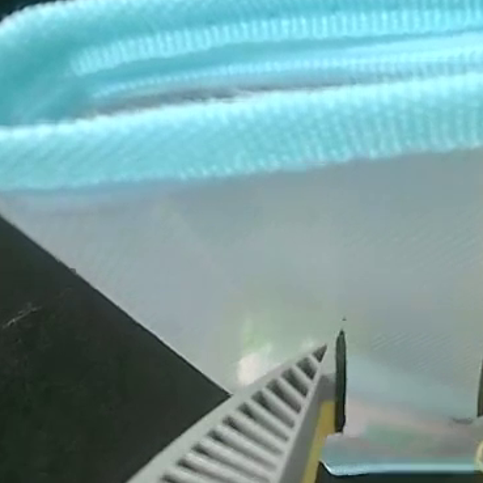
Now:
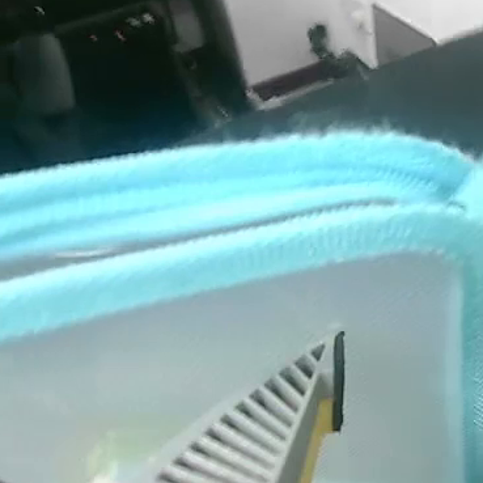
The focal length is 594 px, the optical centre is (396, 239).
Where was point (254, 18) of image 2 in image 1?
out of view
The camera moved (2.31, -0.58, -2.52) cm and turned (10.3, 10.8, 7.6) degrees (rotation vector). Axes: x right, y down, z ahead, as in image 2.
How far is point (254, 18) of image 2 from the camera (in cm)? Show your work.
Same point in image 1: out of view, so can't triangulate
Depth ≈ 165.1 cm
